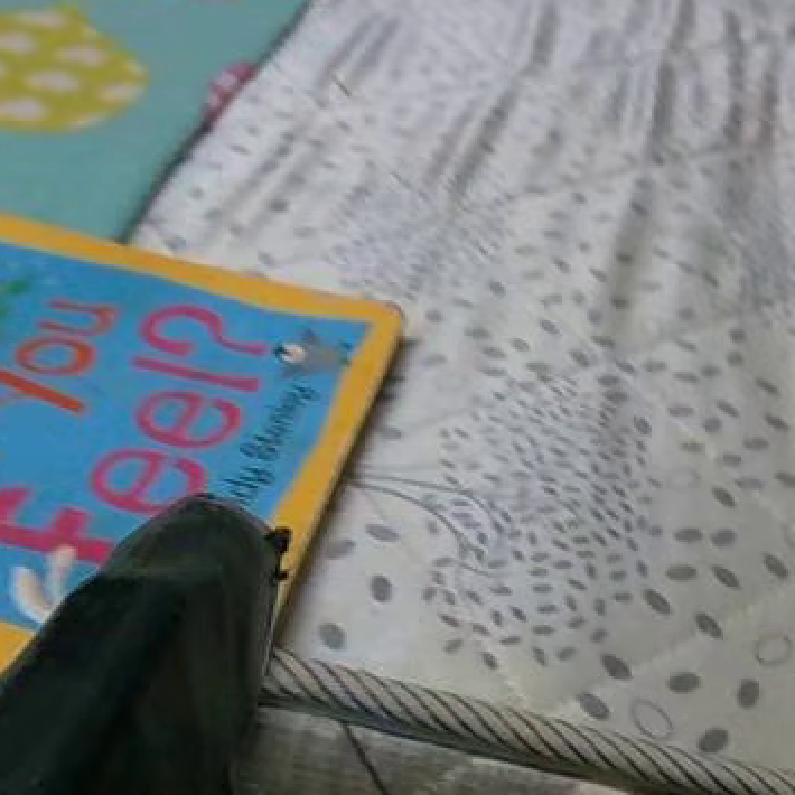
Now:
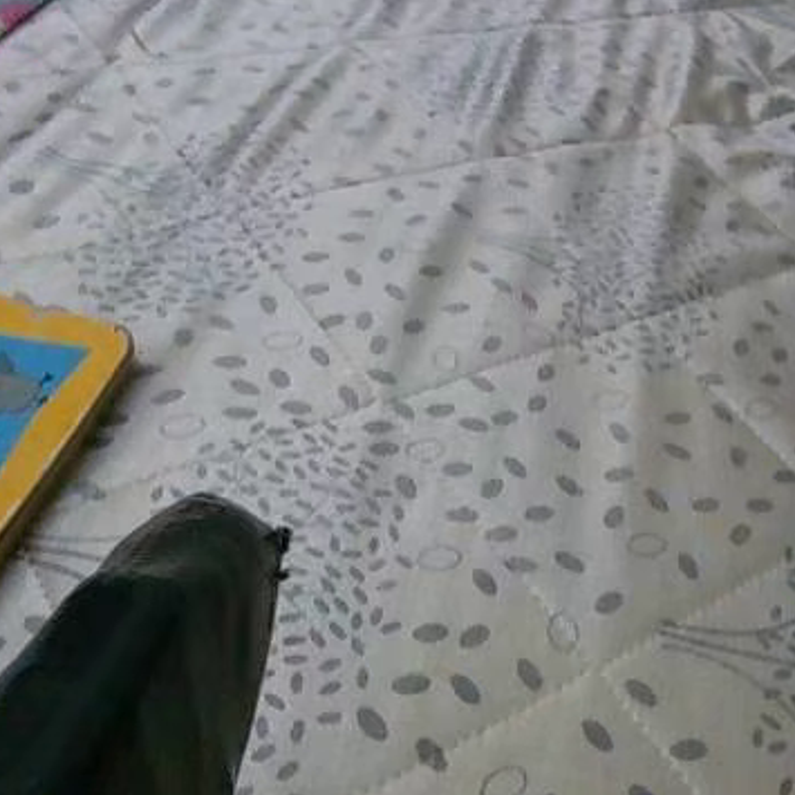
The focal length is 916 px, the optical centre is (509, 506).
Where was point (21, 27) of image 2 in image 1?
[248, 82]
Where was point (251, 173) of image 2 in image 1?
[459, 187]
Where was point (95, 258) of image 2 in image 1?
[347, 258]
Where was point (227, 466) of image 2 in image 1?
[495, 412]
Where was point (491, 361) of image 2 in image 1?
[690, 327]
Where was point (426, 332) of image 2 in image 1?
[631, 306]
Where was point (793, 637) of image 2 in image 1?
out of view
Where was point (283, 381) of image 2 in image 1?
[523, 347]
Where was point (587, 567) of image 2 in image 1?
out of view
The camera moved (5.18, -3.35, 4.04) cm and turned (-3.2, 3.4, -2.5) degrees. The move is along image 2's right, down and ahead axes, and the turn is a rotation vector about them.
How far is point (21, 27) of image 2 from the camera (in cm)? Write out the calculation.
Same point in image 1: (248, 82)
Lens distortion: small
Corrected for the turn = (248, 82) rotated by (3.2, -3.4, 2.5) degrees = (201, -3)
Disparity in x = 201 - 21 = 180 px
Pixels from centre = 201 - 509 = -308 px
Depth = (focal length · move right - pixels from centre · move ahead) / disparity = (916 · 5.18 - (-308) · 4.04) / 180 = (4744.88 - (-1244.32)) / 180 = 5989.2 / 180 = 33.3 cm
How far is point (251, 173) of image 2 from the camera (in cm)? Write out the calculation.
Same point in image 1: (459, 187)
Lens distortion: small
Corrected for the turn = (459, 187) rotated by (3.2, -3.4, 2.5) degrees = (418, 124)
Disparity in x = 418 - 251 = 167 px
Pixels from centre = 418 - 509 = -91 px
Depth = (focal length · move right - pixels from centre · move ahead) / disparity = (916 · 5.18 - (-91) · 4.04) / 167 = (4744.88 - (-367.64)) / 167 = 5112.52 / 167 = 30.6 cm
